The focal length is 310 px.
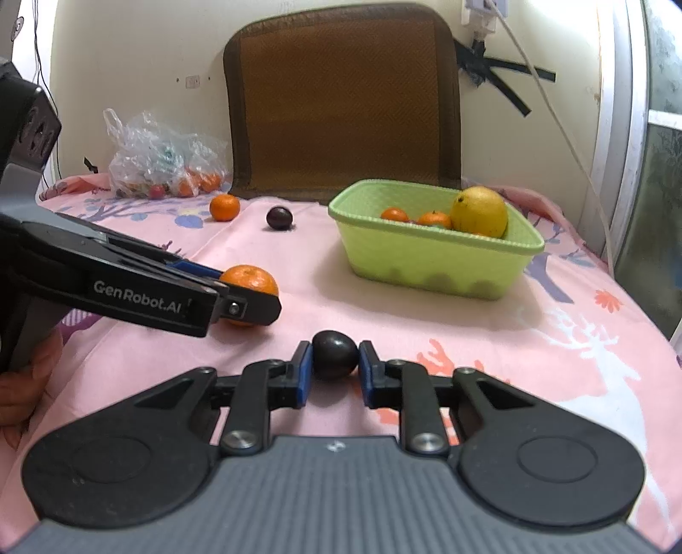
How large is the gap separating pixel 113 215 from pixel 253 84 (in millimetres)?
306

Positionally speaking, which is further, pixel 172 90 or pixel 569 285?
pixel 172 90

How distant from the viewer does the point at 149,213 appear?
0.39 meters

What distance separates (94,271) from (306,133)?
0.45 metres

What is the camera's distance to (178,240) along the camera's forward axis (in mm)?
305

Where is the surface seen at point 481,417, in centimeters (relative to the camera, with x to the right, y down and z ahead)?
(3.4, 3.3, 6.1)

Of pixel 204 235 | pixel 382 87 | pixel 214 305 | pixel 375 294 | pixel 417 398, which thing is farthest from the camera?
pixel 382 87

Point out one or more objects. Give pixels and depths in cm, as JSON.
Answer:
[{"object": "brown cushion", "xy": [341, 98], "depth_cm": 43.3}, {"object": "green basket", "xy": [431, 264], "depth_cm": 21.4}, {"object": "dark plum", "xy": [335, 355], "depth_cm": 13.1}]

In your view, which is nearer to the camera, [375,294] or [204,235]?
[375,294]

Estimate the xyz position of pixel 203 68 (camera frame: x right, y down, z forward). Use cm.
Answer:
(-23.6, -37.4, 45.7)

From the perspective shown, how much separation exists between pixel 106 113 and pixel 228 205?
0.42 m

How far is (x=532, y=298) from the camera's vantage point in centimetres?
22.3

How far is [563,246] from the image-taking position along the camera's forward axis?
1.138 ft

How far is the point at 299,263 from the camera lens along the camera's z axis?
0.27 m

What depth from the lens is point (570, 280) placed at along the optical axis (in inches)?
9.86

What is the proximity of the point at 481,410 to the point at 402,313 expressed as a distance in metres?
0.14

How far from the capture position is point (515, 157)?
1.412ft

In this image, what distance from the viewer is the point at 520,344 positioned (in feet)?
0.57
